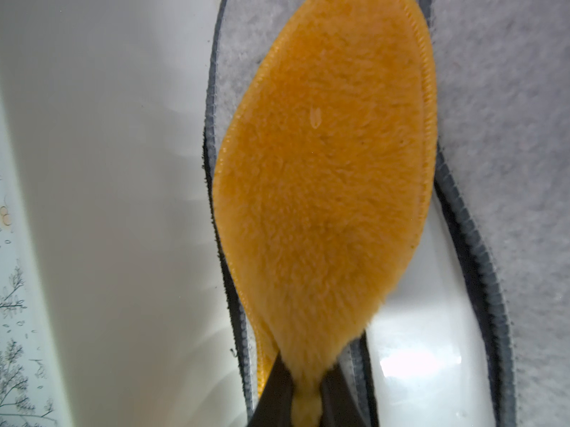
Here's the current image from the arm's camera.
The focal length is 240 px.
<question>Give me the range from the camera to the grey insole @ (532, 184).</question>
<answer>roughly 0.078m</answer>
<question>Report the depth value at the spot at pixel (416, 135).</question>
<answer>roughly 0.074m</answer>
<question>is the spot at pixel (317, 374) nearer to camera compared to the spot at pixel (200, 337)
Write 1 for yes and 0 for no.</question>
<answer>1</answer>
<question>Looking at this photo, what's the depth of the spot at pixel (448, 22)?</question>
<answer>roughly 0.084m</answer>
